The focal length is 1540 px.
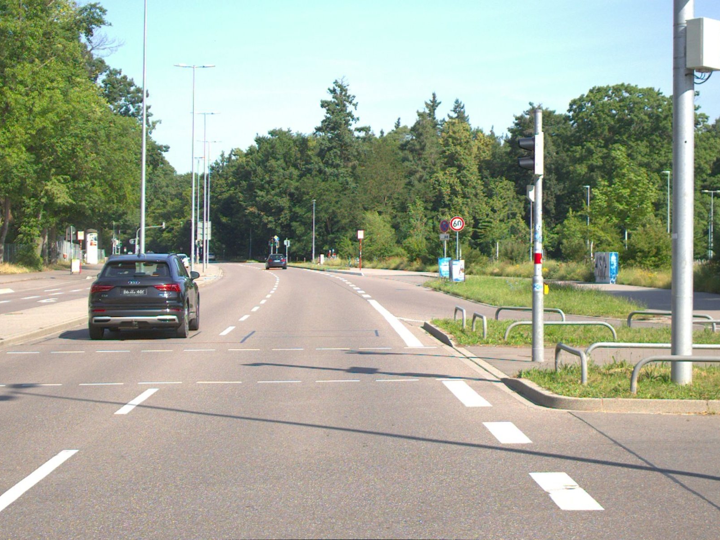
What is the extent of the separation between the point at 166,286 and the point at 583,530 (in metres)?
19.2

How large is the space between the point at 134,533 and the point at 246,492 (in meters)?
1.41

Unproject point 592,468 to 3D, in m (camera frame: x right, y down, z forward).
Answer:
(1.61, 1.37, 10.74)

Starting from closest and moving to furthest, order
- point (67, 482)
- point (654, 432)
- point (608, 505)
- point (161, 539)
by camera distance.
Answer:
point (161, 539)
point (608, 505)
point (67, 482)
point (654, 432)

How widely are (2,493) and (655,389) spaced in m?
7.35

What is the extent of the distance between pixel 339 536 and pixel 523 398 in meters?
7.73

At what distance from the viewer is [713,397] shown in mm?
14757

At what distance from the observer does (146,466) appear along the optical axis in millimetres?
10802

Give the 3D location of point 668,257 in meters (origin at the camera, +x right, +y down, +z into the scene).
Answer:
(14.20, -0.59, 71.17)

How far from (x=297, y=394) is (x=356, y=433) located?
380cm

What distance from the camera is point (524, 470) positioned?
10.5 m

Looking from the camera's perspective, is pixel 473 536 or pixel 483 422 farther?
pixel 483 422

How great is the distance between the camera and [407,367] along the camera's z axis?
2034cm

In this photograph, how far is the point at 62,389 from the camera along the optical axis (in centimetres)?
1755

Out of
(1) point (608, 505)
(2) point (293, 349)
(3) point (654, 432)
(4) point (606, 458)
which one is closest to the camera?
(1) point (608, 505)

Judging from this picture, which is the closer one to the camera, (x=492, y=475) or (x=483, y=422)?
(x=492, y=475)

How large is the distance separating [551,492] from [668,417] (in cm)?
477

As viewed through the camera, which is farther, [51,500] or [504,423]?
[504,423]

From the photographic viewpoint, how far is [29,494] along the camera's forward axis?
378 inches

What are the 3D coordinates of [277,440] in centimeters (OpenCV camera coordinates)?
(-66, 135, 1232)

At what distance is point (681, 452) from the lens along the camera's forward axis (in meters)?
11.6

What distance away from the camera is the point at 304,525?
8597mm

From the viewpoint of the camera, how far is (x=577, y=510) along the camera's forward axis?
354 inches
